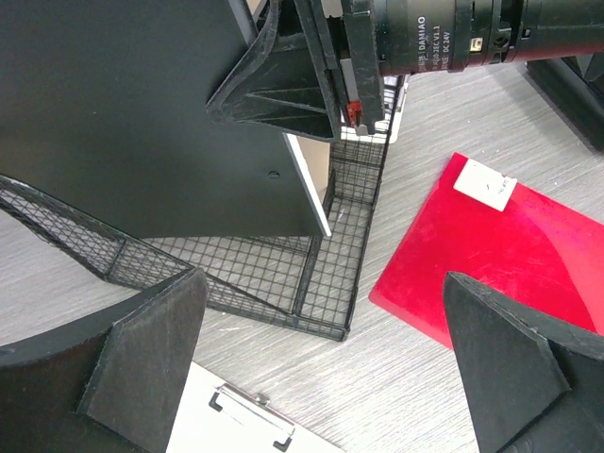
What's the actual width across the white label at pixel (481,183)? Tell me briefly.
I'd say 7.1 centimetres.
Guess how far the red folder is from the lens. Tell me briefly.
I'd estimate 52.2 centimetres.
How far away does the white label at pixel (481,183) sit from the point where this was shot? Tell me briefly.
Its depth is about 55.6 centimetres.
